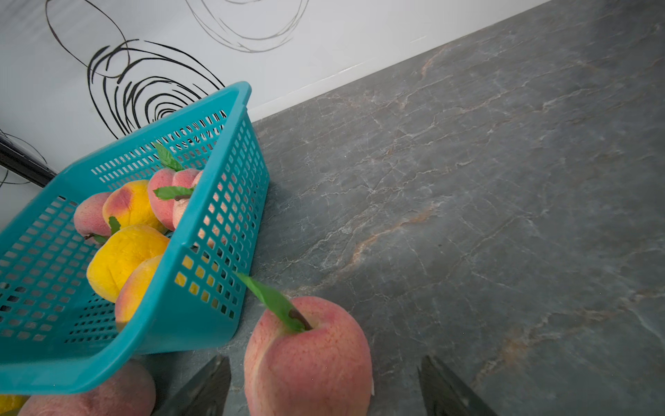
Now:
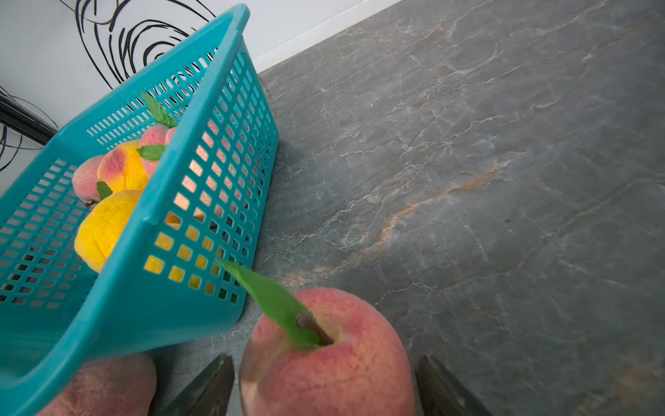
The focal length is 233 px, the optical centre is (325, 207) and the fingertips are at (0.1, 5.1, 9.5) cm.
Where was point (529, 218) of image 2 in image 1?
[453, 243]
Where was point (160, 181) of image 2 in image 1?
[191, 216]
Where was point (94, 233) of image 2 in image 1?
[108, 261]
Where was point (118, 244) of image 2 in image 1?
[163, 260]
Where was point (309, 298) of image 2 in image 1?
[296, 302]
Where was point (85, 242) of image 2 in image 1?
[100, 268]
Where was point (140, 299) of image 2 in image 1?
[170, 304]
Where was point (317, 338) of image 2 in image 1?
[303, 326]
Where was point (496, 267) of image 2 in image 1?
[432, 279]
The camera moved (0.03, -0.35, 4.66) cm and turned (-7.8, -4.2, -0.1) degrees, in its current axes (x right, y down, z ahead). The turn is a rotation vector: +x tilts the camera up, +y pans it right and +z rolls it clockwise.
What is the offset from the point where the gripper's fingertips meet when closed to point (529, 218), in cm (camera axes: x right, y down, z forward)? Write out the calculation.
Match in image 1: (453, 243)
Lens distortion: small
With the camera's turn undone = (453, 243) rotated by (7.8, 4.2, 0.1) degrees = (474, 212)
Shift in x = 474 - 529 = -55 px
Pixels from centre = 474 - 325 = 149 px
Depth = (focal length * move right - pixels from centre * move ahead) / shift = (233 * 0.03 - 149 * 4.66) / (-55) = (6.99 - 694.34) / (-55) = -687.35 / (-55) = 12.5 cm
Right of the camera = (x - centre x) * depth / focal length = (529 - 325) * 12.5 / 233 = 10.9 cm
Down from the camera = (y - centre y) * depth / focal length = (218 - 207) * 12.5 / 233 = 0.6 cm
Offset = (right, down, depth) - fingertips = (10.9, 0.6, 12.5) - (0.1, 5.1, 9.5) = (10.8, -4.5, 3.0) cm
Between the fingers? no
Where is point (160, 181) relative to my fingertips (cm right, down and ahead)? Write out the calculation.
Match in image 1: (191, 216)
Lens distortion: small
With the camera's turn undone = (191, 216) rotated by (7.8, 4.2, 0.1) degrees = (212, 184)
Shift in x = 212 - 160 = 52 px
Pixels from centre = 212 - 325 = -113 px
Depth = (focal length * move right - pixels from centre * move ahead) / shift = (233 * 0.03 - (-113) * 4.66) / 52 = (6.99 - (-526.58)) / 52 = 533.57 / 52 = 10.3 cm
Right of the camera = (x - centre x) * depth / focal length = (160 - 325) * 10.3 / 233 = -7.3 cm
Down from the camera = (y - centre y) * depth / focal length = (181 - 207) * 10.3 / 233 = -1.1 cm
Offset = (right, down, depth) - fingertips = (-7.3, -1.1, 10.3) - (0.1, 5.1, 9.5) = (-7.4, -6.2, 0.8) cm
Between the fingers? no
